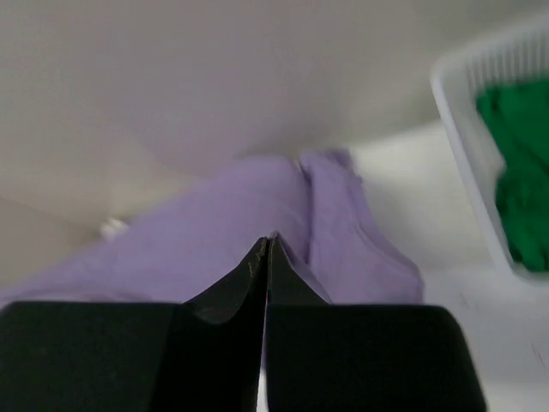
### Roughly how far is pixel (25, 160) from pixel (75, 245) in the actual scene?
12.6 in.

### please estimate depth for pixel (100, 201)
32.3 in.

### Is pixel (75, 245) at a shallower depth than pixel (503, 36)?
No.

